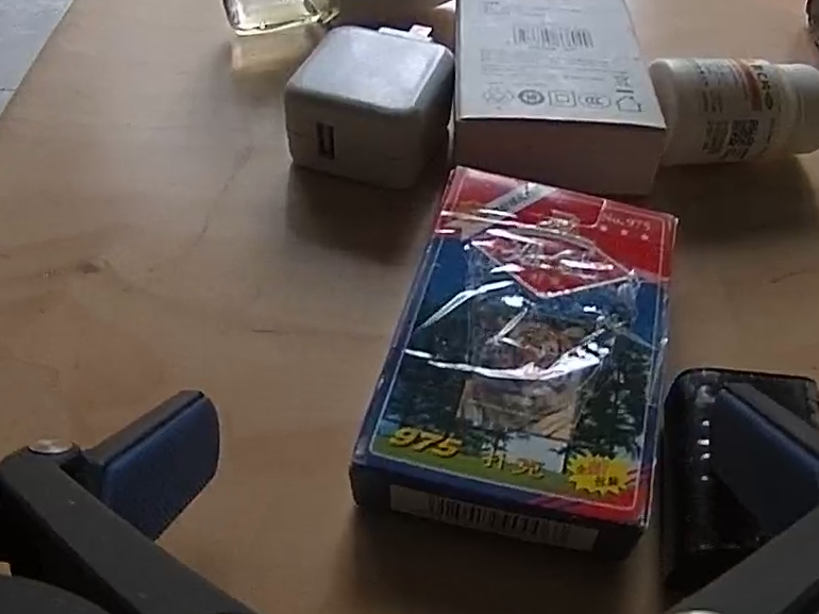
Planning a pinch grasp on the playing-card pack: how wide is it?
57 millimetres
Hey, which is nearer the camera, the black plug adapter or the wooden table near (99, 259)?
the black plug adapter
